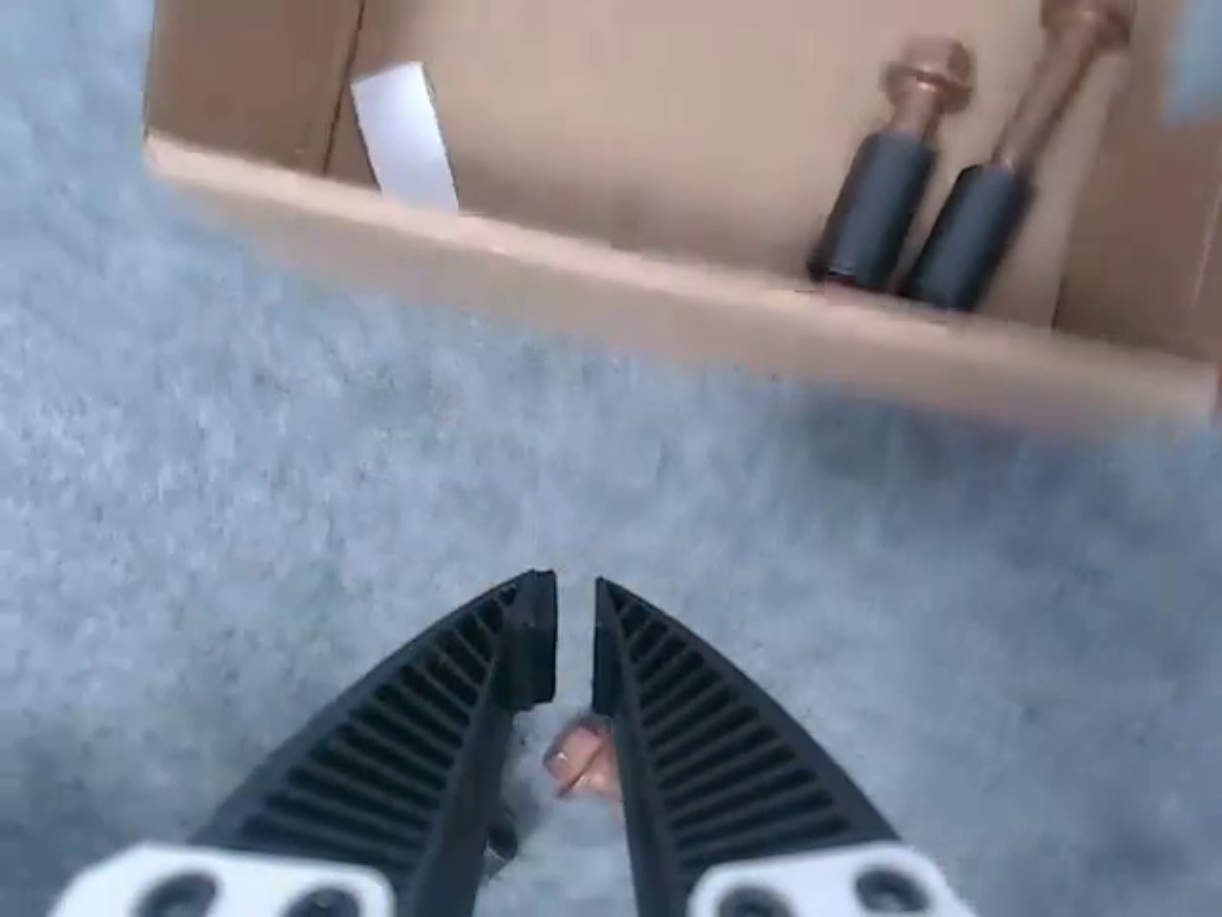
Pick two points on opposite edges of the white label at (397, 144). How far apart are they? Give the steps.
Actual span ≈ 1.9 cm
Endpoints: (366, 152), (440, 134)
Span in pixels = √((440 − 366)² + (152 − 134)²) = 76 px
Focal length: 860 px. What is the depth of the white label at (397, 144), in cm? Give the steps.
Distance = focal length × actual span / span in pixels = 860 × 1.9 / 76 = 21.5 cm
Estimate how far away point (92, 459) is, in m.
0.213
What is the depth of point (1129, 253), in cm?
18.2
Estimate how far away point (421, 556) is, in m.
0.210
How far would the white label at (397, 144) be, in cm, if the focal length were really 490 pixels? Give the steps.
Distance = focal length × actual span / span in pixels = 490 × 1.9 / 76 = 12.2 cm
